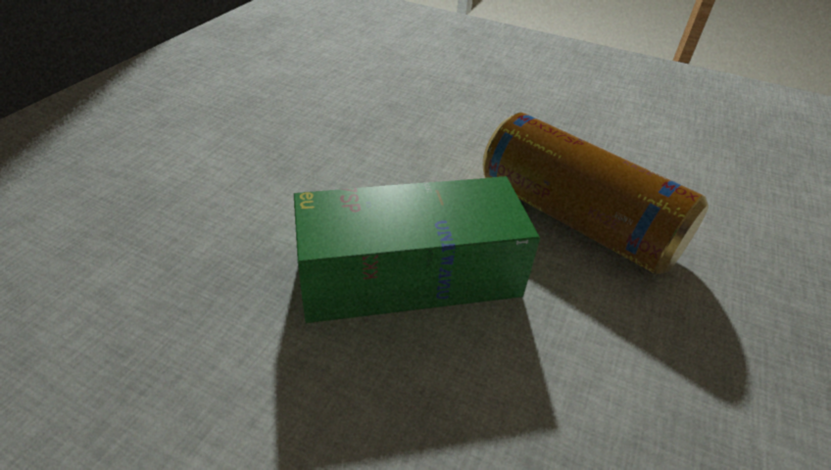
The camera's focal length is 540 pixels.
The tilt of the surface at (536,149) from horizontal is 37°.
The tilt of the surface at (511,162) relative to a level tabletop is 69°.
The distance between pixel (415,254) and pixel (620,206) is 5.1 inches.
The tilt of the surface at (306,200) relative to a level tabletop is 0°.
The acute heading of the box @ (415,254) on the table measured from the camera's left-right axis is 12°.
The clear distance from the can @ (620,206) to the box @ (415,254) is 1.0 inches.
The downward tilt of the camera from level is 42°.
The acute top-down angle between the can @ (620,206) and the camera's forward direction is 50°.
